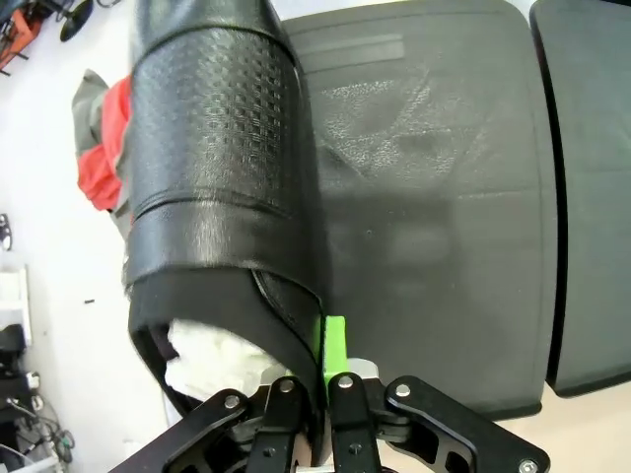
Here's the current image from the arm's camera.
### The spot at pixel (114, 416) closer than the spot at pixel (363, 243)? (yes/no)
No

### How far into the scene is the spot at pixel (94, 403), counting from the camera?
The camera is 1.49 m from the spot at pixel (94, 403).

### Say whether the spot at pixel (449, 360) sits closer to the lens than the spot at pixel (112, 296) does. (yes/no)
Yes

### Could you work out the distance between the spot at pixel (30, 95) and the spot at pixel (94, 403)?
approx 2.17 m

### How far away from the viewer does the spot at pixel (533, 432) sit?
It's 0.24 m away.

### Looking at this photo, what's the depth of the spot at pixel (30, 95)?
Looks like 1.84 m.

